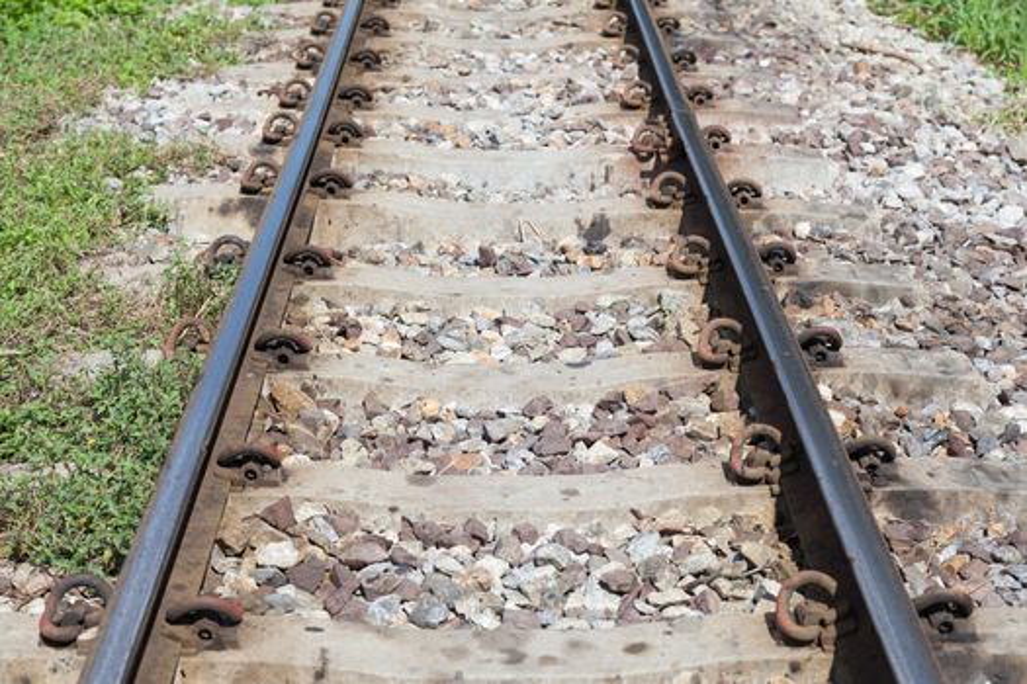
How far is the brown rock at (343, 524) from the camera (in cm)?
363.3
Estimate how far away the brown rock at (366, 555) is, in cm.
352.5
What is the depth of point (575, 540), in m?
3.579
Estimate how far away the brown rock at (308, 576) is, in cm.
346.5
